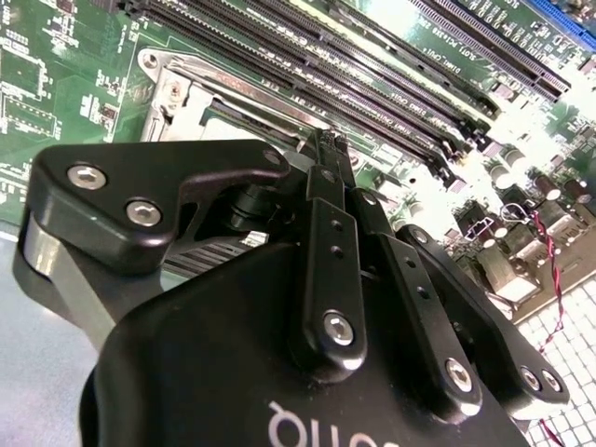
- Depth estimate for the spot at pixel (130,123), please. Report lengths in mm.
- 160 mm
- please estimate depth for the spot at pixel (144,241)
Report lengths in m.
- 0.071 m
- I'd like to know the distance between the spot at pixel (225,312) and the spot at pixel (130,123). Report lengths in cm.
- 12.4 cm
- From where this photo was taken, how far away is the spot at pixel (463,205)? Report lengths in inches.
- 7.4 in
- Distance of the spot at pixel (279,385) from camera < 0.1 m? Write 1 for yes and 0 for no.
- 1
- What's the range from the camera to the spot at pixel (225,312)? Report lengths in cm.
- 6.9 cm
